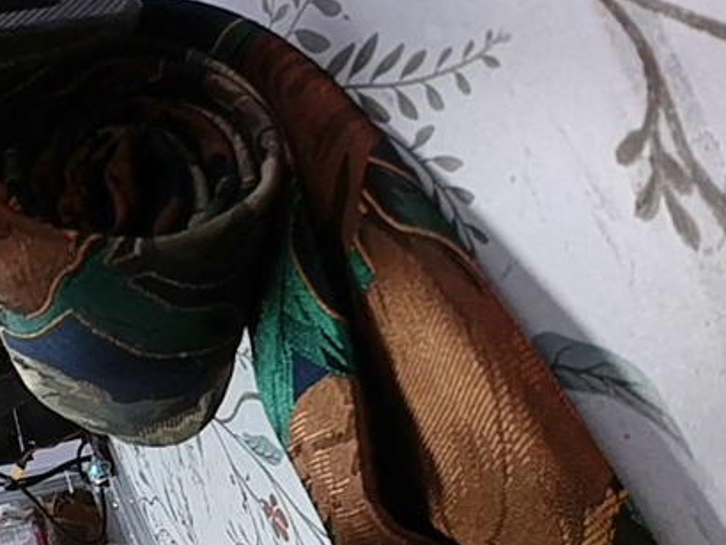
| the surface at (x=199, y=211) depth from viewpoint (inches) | 4.2 |
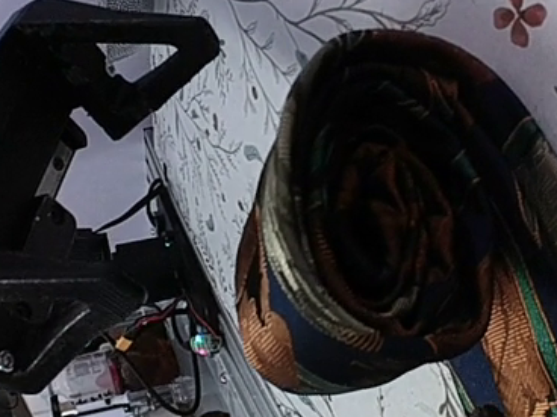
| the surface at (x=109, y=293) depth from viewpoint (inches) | 4.5 |
